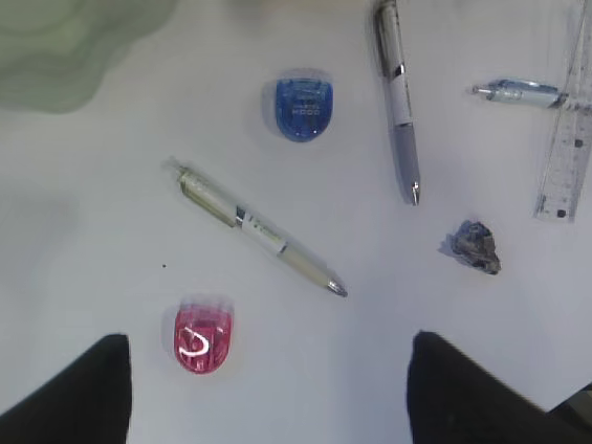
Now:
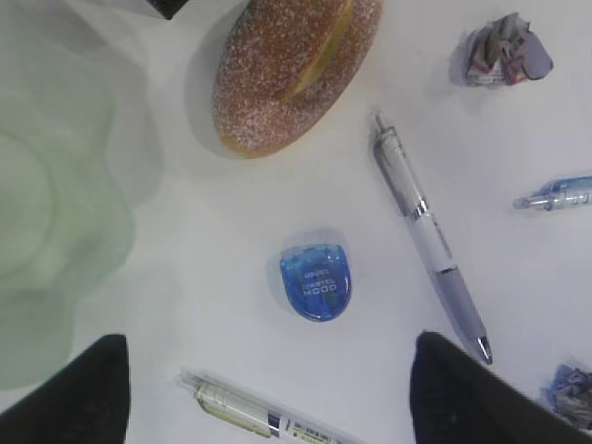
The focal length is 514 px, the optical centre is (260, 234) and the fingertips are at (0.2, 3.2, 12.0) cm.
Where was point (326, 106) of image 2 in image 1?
out of view
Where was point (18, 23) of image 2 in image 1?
out of view
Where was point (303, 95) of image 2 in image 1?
out of view
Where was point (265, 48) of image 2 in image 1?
out of view
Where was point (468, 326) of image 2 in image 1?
[408, 172]
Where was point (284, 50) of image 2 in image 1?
out of view
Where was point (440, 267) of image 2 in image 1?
[400, 121]
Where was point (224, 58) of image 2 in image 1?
out of view
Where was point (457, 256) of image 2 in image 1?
[415, 116]
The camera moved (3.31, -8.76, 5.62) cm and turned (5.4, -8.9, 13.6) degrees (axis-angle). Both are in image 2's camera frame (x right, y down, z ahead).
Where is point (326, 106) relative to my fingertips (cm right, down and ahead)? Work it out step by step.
Same point in image 1: out of view, so can't triangulate
Depth by eye ≈ 26.1 cm
Right of the camera = (x - centre x) · depth / focal length = (326 - 260) · 26.1 / 514 = 3.4 cm
Down from the camera = (y - centre y) · depth / focal length = (106 - 234) · 26.1 / 514 = -6.5 cm
Offset = (right, down, depth) - fingertips = (3.4, -6.5, 26.1) - (0.2, 3.2, 12.0) = (3.2, -9.7, 14.1) cm
Between the fingers? no
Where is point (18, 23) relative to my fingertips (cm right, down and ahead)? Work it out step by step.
Same point in image 1: out of view, so can't triangulate
Depth by eye ≈ 27.2 cm
Right of the camera ≈ -12.7 cm
Down from the camera ≈ -11.0 cm
Offset = (right, down, depth) - fingertips = (-12.7, -11.0, 27.2) - (0.2, 3.2, 12.0) = (-12.9, -14.2, 15.2) cm
Between the fingers? no
